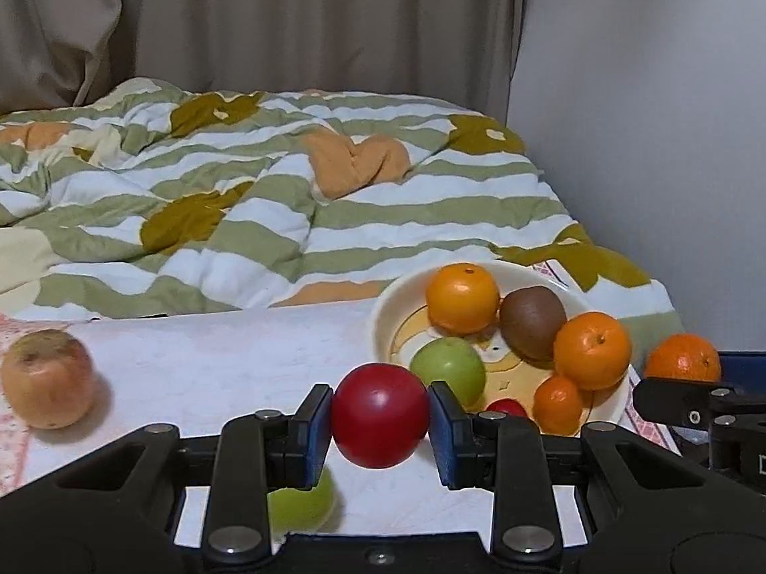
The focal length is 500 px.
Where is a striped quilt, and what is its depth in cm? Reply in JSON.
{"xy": [157, 199], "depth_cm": 80.3}
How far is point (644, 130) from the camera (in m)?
0.847
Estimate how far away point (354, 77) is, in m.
1.382
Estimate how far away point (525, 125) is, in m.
1.288
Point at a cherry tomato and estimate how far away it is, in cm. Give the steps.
Pixel: (380, 412)
Endpoints: (379, 363), (379, 468)
Size in pixels = 468 - 363 = 105 px
True size ≈ 3.1 cm
Distance = focal length · true size / size in pixels = 500 · 3.1 / 105 = 14.8 cm
